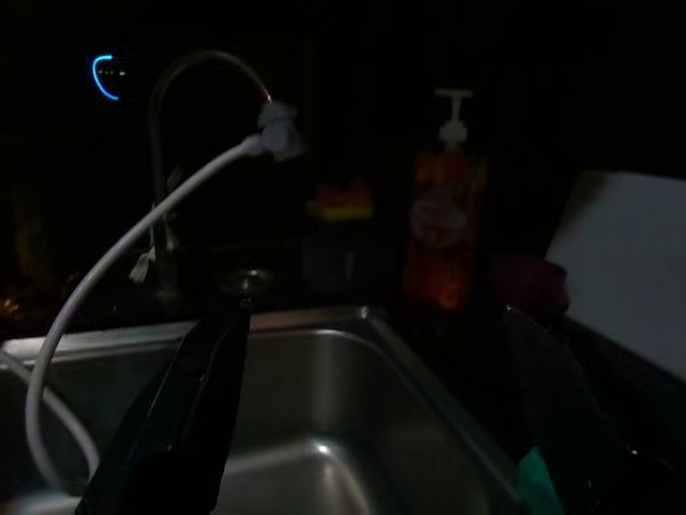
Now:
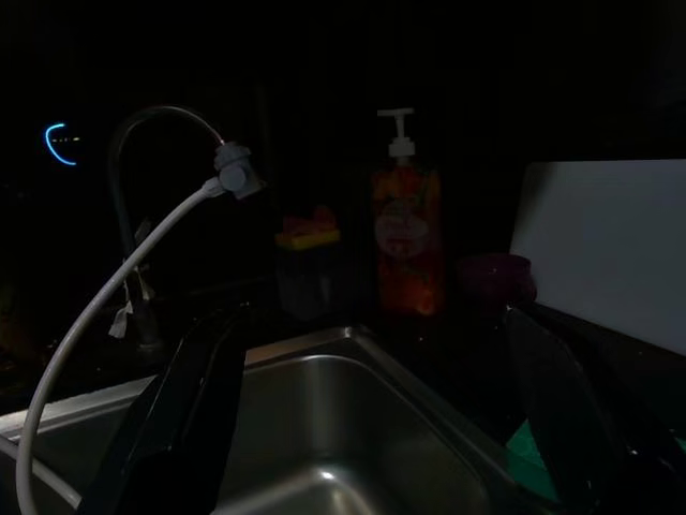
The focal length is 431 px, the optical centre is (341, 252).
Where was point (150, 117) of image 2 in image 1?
[199, 62]
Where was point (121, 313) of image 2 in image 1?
[144, 258]
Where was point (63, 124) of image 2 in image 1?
[111, 57]
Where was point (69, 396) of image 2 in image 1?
[84, 331]
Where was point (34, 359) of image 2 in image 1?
[55, 289]
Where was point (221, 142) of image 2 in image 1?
[268, 98]
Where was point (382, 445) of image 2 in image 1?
[382, 431]
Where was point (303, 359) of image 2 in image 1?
[316, 333]
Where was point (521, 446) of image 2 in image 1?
[533, 468]
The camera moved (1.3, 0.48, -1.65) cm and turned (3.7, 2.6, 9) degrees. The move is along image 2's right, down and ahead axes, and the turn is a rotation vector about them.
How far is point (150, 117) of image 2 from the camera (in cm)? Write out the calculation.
Same point in image 1: (199, 62)
Lens distortion: small
With the camera's turn undone = (199, 62) rotated by (-3.7, -2.6, -9) degrees = (155, 117)
Disparity in x = 155 - 150 = 5 px, too small to triangulate
Depth ≈ 46.9 cm
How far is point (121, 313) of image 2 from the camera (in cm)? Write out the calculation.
Same point in image 1: (144, 258)
Lens distortion: small
With the camera's turn undone = (144, 258) rotated by (-3.7, -2.6, -9) degrees = (124, 319)
Disparity in y = 319 - 313 = 6 px, too small to triangulate
Depth ≈ 52.8 cm
